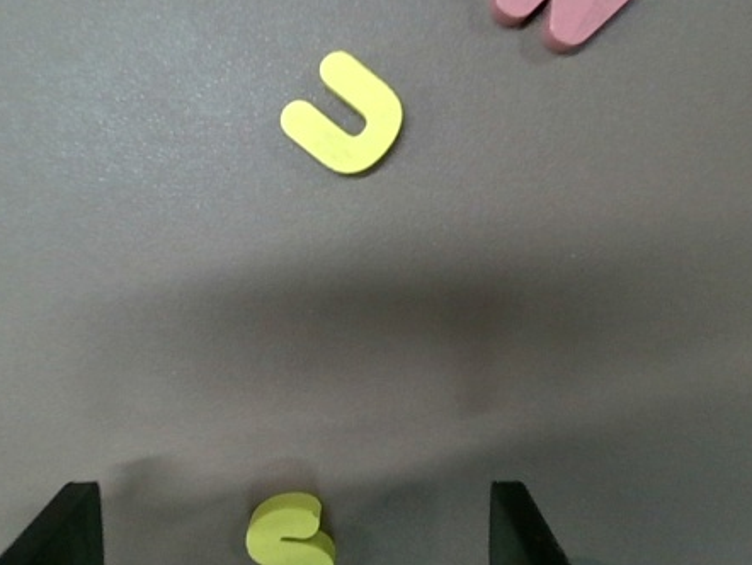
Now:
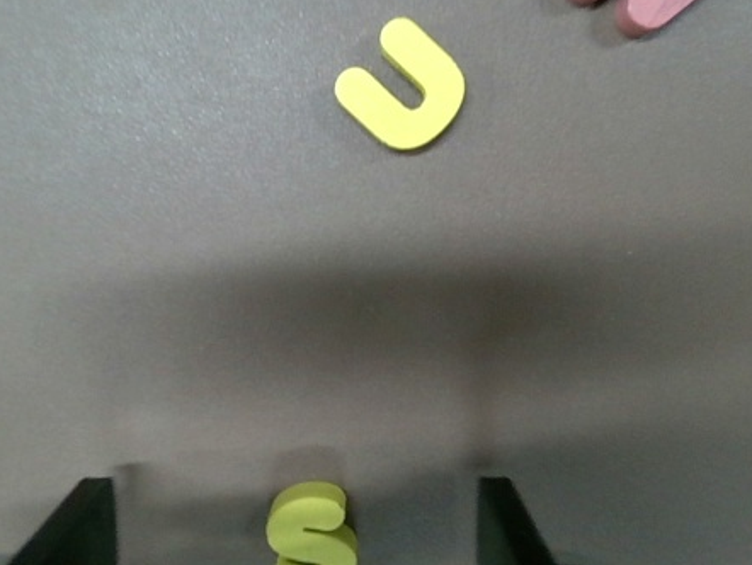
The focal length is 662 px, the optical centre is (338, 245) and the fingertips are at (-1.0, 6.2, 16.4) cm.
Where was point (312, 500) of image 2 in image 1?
[287, 510]
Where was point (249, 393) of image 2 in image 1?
[223, 412]
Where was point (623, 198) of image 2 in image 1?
[564, 204]
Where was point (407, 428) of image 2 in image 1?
[376, 436]
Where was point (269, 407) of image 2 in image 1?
[243, 423]
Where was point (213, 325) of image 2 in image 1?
[184, 351]
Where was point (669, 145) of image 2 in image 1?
[602, 152]
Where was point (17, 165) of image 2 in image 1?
out of view
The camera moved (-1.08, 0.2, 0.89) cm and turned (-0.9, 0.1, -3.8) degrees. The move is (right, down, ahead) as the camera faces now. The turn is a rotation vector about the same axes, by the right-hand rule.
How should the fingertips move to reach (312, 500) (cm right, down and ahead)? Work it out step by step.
In image 1: (287, 510)
Lens distortion: small
Without the rotation = (287, 510) rotated by (0.9, -0.1, 3.8) degrees = (269, 494)
Parallax in x = 269 - 312 = -43 px
Pixels from centre = 269 - 338 = -69 px
Depth = (focal length × move right - pixels from centre × move ahead) / parallax = (662 × (-1.08) - (-69) × 0.89) / (-43) = (-714.96 - (-61.41)) / (-43) = -653.55 / (-43) = 15.2 cm
Right of the camera = (x - centre x) × depth / focal length = (312 - 338) × 15.2 / 662 = -0.6 cm
Down from the camera = (y - centre y) × depth / focal length = (500 - 245) × 15.2 / 662 = 5.9 cm
Offset = (right, down, depth) - fingertips = (-0.6, 5.9, 15.2) - (-1.0, 6.2, 16.4) = (0.4, -0.3, -1.2) cm
Would the fingertips close on that exact spot? yes
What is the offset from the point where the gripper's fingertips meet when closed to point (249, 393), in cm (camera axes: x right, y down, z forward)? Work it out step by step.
In image 1: (223, 412)
Lens distortion: small
Without the rotation = (223, 412) rotated by (0.9, -0.1, 3.8) degrees = (212, 393)
Parallax in x = 212 - 249 = -37 px
Pixels from centre = 212 - 338 = -126 px
Depth = (focal length × move right - pixels from centre × move ahead) / parallax = (662 × (-1.08) - (-126) × 0.89) / (-37) = (-714.96 - (-112.14)) / (-37) = -602.82 / (-37) = 16.3 cm
Right of the camera = (x - centre x) × depth / focal length = (249 - 338) × 16.3 / 662 = -2.2 cm
Down from the camera = (y - centre y) × depth / focal length = (393 - 245) × 16.3 / 662 = 3.6 cm
Offset = (right, down, depth) - fingertips = (-2.2, 3.6, 16.3) - (-1.0, 6.2, 16.4) = (-1.2, -2.6, -0.1) cm
Would the fingertips close on that exact spot? no
